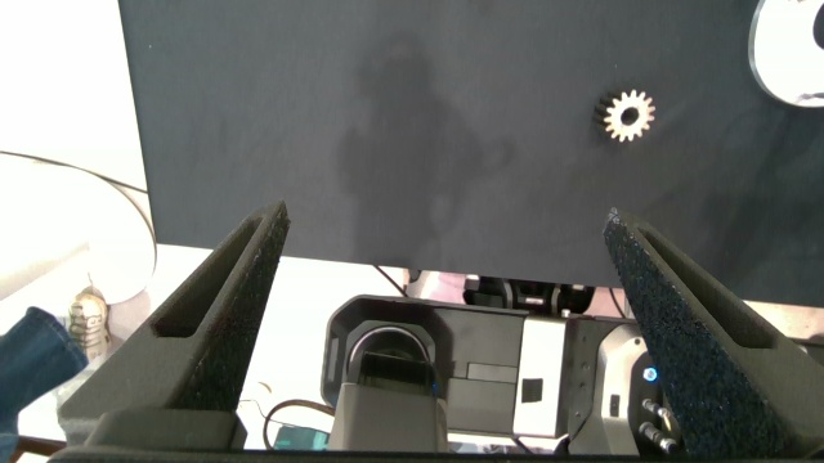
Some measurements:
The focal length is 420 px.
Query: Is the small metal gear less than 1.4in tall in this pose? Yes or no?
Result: Yes
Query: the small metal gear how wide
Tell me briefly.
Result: A gripper closing on the small metal gear needs an opening of about 1.7in.
